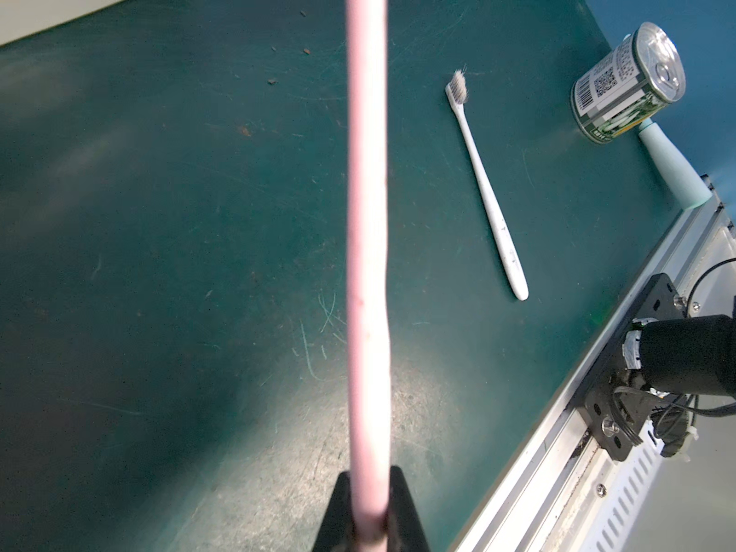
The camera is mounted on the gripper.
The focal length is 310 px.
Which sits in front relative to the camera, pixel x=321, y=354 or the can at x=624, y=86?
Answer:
Pixel x=321, y=354.
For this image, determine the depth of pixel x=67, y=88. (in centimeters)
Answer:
16.8 cm.
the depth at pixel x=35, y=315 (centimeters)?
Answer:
14.2 cm.
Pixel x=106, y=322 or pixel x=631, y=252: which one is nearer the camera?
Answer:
Pixel x=106, y=322.
